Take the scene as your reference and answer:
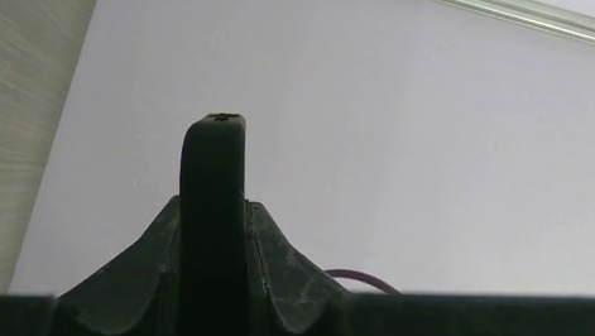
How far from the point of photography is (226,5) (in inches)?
33.21

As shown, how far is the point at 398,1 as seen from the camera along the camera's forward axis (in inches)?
35.21

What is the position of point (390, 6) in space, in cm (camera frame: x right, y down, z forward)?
(14.7, -25.9, 89.2)

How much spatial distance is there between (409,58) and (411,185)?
0.659 feet

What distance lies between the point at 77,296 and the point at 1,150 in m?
0.59

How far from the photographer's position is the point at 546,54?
0.94 meters

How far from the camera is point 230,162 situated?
4.28 inches

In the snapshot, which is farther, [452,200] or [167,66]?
[452,200]

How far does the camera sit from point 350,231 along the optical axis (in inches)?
34.19

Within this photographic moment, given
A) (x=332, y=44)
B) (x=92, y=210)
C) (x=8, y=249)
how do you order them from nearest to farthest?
1. (x=8, y=249)
2. (x=92, y=210)
3. (x=332, y=44)

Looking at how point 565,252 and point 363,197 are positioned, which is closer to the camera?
point 363,197

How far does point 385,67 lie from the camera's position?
88.7cm

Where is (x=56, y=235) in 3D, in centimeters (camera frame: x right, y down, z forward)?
(-36.3, 10.2, 78.4)

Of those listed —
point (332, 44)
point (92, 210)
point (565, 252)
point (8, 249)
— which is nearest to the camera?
point (8, 249)

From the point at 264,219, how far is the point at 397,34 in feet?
2.69

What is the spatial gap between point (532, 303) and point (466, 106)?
2.998 ft

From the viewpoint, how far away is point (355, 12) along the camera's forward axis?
34.68 inches

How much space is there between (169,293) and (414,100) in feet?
2.77

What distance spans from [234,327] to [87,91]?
0.78 m

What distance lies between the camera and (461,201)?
2.961ft

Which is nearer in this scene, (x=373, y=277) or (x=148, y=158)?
(x=148, y=158)

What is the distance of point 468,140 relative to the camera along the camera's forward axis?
2.977ft

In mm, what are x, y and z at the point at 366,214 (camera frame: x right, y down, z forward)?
(104, 70, 874)
